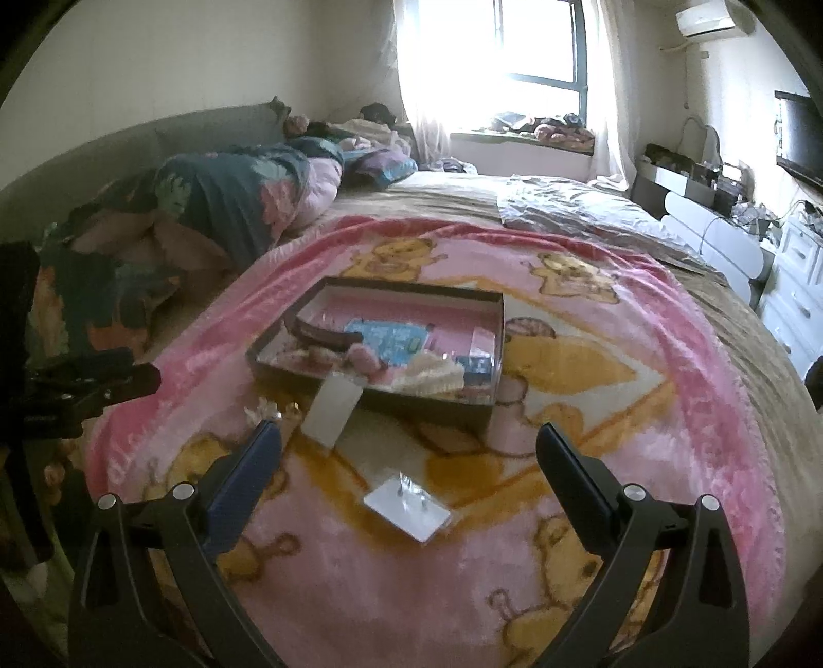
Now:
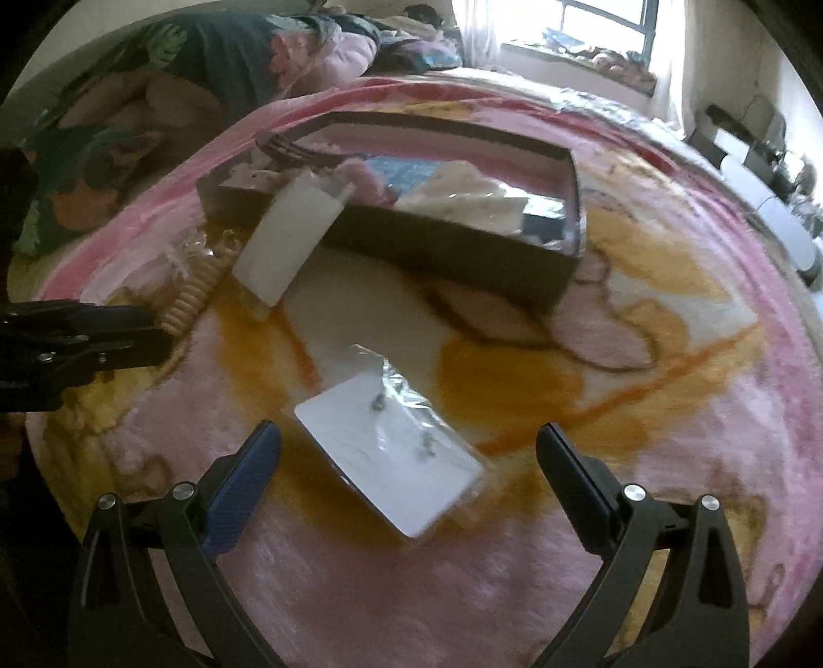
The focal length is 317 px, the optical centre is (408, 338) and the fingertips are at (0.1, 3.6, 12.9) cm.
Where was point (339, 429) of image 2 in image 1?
[386, 505]
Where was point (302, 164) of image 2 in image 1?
[319, 342]
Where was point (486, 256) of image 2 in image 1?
[444, 409]
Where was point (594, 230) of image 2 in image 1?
[519, 360]
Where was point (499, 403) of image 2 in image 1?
[457, 484]
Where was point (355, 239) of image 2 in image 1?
[369, 404]
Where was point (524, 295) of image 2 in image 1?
[468, 425]
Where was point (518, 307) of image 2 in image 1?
[465, 431]
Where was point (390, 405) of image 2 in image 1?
[406, 492]
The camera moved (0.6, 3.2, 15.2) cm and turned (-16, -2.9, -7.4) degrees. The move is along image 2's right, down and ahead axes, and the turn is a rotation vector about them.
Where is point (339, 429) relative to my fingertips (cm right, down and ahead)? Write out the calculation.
Match in image 1: (386, 505)
Lens distortion: too large to triangulate
Depth by eye ≈ 10.4 cm
Right of the camera = (x - centre x) · depth / focal length = (339 - 408) · 10.4 / 317 = -2.3 cm
Down from the camera = (y - centre y) · depth / focal length = (429 - 338) · 10.4 / 317 = 3.0 cm
From the fingertips = (right, down, depth) - fingertips = (-2.3, 3.0, 10.4) - (0.1, 3.6, 12.9) = (-2.4, -0.6, -2.5) cm
Would the fingertips close on that exact spot? maybe
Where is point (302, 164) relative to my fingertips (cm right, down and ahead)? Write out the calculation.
Match in image 1: (319, 342)
Lens distortion: too large to triangulate
Depth by eye ≈ 22.6 cm
Right of the camera ≈ -8.9 cm
Down from the camera ≈ -14.6 cm
From the fingertips = (right, down, depth) - fingertips = (-8.9, -14.6, 22.6) - (0.1, 3.6, 12.9) = (-9.0, -18.2, 9.7) cm
Would the fingertips close on that exact spot? no
